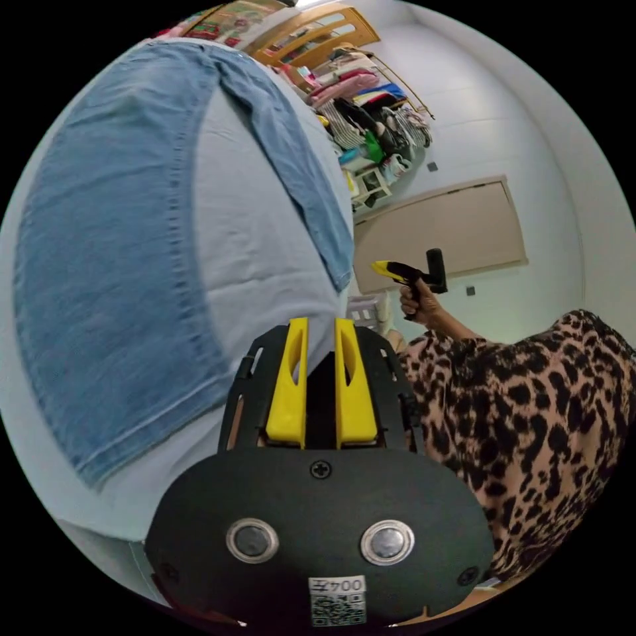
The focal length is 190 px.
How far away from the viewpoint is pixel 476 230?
1.367 m

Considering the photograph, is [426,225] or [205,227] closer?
[205,227]

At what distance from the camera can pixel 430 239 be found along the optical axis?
1.668m

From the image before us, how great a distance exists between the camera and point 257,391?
0.074 m

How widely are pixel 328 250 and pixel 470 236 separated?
1.995 metres

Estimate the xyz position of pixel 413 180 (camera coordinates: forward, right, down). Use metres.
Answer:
(1.488, 0.981, -1.509)

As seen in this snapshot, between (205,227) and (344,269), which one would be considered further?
(344,269)

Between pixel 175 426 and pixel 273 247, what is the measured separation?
237 millimetres

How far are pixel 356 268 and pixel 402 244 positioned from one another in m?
0.641

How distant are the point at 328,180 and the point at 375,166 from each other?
5.173ft

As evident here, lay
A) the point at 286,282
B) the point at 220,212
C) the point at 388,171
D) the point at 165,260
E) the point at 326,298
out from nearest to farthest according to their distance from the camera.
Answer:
the point at 165,260
the point at 220,212
the point at 286,282
the point at 326,298
the point at 388,171

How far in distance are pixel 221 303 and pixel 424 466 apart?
0.649 feet

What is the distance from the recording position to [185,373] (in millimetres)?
132

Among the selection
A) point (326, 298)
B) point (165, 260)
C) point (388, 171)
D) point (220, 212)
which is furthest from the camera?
point (388, 171)

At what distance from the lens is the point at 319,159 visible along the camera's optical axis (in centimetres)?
40.1

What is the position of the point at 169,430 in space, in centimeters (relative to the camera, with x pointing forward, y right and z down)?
(10.9, -12.5, 8.8)

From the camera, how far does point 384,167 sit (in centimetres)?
134.6

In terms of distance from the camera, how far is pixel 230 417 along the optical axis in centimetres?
6.5

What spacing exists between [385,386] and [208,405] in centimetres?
15.4

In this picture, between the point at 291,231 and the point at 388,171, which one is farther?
the point at 388,171

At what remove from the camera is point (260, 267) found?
22.0 centimetres

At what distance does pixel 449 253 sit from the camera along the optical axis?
1609 mm

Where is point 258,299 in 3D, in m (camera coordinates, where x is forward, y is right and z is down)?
(0.212, -0.074, -0.029)
